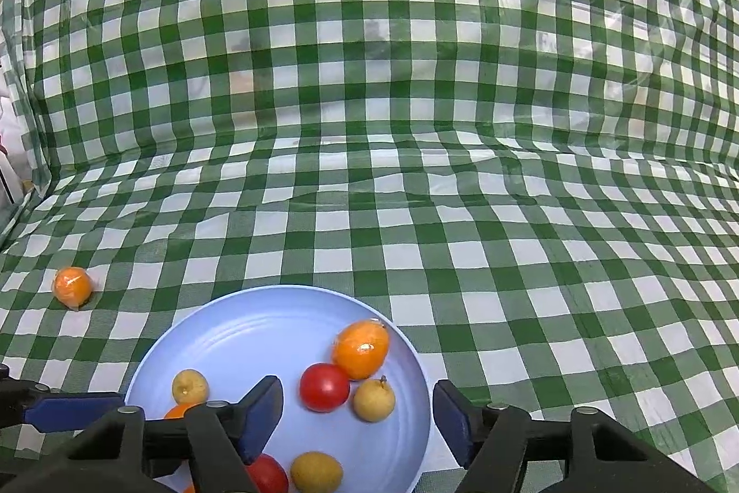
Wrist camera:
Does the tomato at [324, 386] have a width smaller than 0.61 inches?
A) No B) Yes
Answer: A
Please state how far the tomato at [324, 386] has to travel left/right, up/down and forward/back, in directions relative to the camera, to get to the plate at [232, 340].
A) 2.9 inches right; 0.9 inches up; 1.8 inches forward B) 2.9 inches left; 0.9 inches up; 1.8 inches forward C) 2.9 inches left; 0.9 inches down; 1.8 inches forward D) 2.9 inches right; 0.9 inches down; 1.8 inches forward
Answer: B
